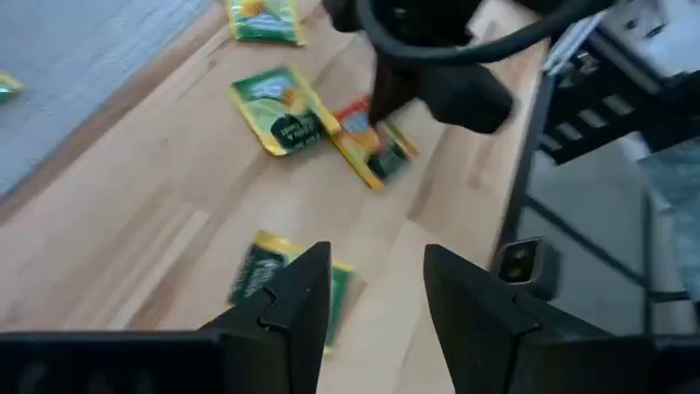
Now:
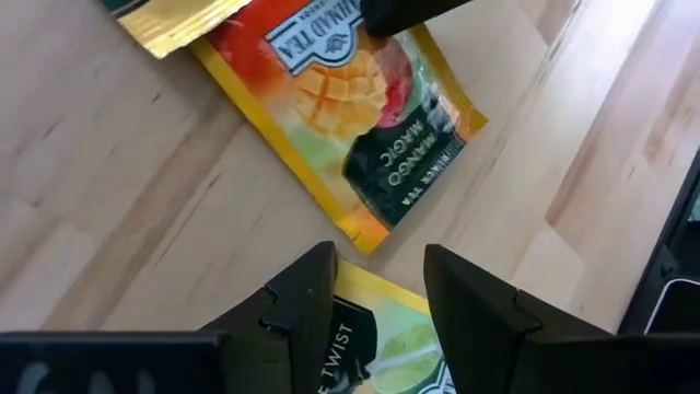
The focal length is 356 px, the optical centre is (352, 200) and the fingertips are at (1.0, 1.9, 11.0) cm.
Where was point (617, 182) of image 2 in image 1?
[453, 199]
